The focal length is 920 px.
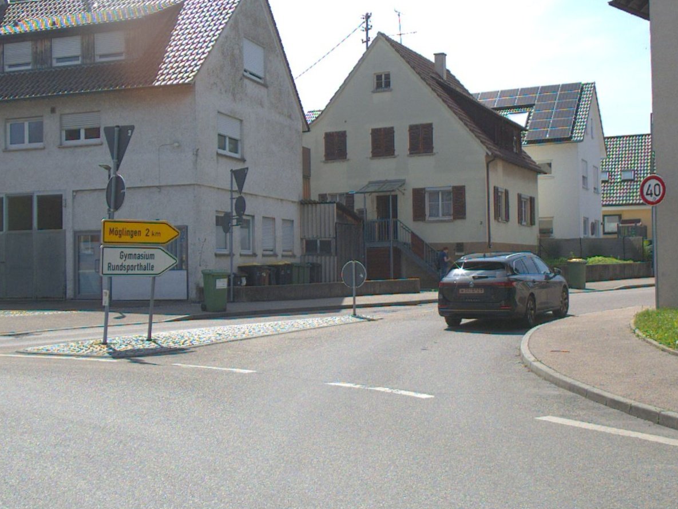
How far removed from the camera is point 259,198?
3234 cm

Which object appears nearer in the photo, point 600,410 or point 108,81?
point 600,410

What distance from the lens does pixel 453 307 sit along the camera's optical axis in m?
18.4

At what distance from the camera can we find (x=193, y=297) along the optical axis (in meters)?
27.6

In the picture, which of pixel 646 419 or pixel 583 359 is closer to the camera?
pixel 646 419

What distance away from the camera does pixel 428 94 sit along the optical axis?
39.3 metres

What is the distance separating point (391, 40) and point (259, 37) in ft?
33.5

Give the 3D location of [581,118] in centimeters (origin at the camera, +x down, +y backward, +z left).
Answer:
(-686, -4933, -1287)

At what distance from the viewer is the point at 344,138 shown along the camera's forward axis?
4095 centimetres

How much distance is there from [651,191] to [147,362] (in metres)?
11.0

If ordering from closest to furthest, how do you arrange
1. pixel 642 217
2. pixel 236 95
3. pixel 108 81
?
pixel 108 81 → pixel 236 95 → pixel 642 217

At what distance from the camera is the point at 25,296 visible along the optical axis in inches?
1160

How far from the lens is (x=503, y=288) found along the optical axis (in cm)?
1808

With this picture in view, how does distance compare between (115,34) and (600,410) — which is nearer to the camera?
(600,410)

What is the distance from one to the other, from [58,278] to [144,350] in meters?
15.2

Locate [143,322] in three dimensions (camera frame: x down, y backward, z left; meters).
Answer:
(1.58, -22.40, 4.76)

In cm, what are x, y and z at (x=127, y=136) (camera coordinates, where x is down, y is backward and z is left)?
(-348, -2833, 653)

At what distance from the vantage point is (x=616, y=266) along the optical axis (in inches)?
1652

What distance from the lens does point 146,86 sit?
90.5 feet

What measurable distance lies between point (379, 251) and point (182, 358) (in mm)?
25274

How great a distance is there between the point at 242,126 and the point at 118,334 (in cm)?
1340

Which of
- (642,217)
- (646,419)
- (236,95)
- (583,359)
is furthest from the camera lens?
(642,217)

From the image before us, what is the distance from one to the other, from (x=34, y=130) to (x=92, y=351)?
16822 mm
